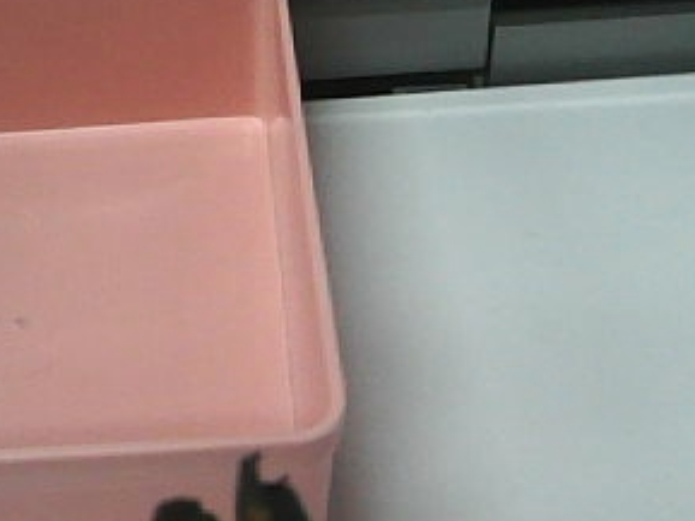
* **sensor-to-pixel (176, 118) distance:** 23.2 inches
* **depth at pixel (383, 217):** 21.1 inches
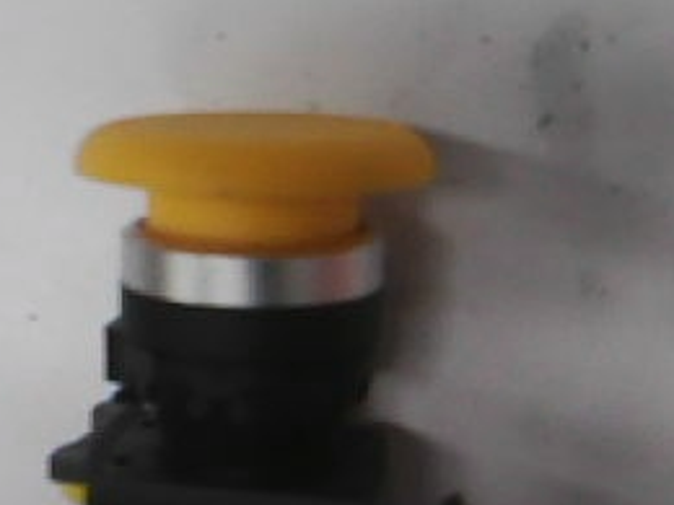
* **sensor-to-button at (247, 397) distance:** 4.9 inches
* **depth at pixel (382, 37):** 6.1 inches
